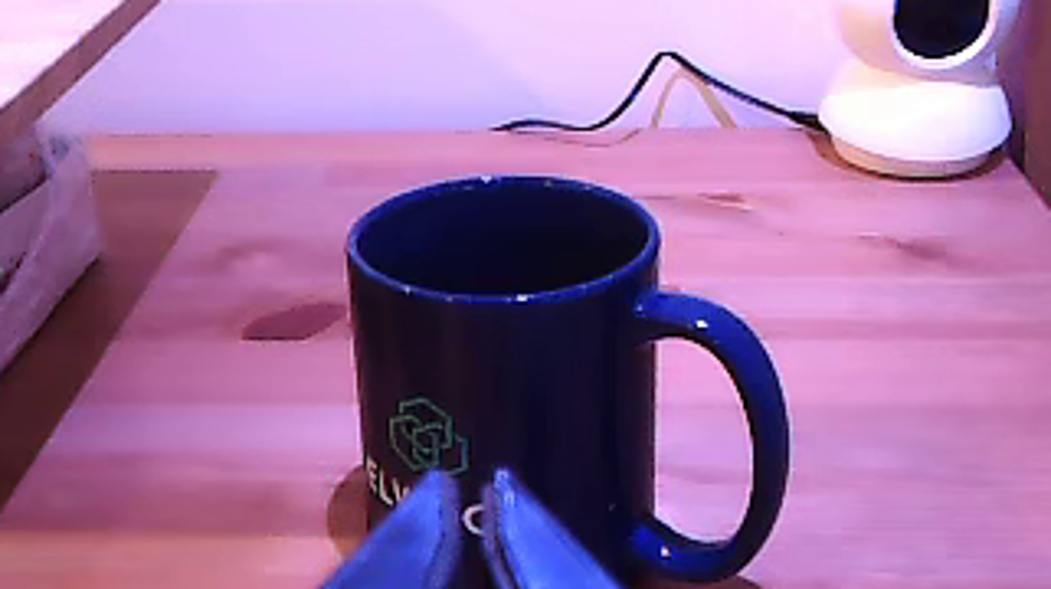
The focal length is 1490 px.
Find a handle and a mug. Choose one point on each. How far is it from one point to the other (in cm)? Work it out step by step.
Handle: pixel (689, 315), depth ≈ 37.4 cm
Mug: pixel (512, 312), depth ≈ 35.8 cm
Gap in the image plane ≈ 4.5 cm
Depth gap = 37.4 − 35.8 = 1.6 cm
Total distance = √(gap in the image plane² + depth gap²) = √(4.5² + 1.6²) = 4.8 cm
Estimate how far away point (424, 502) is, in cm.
12.2
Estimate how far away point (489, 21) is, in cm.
73.1
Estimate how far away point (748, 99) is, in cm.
73.5
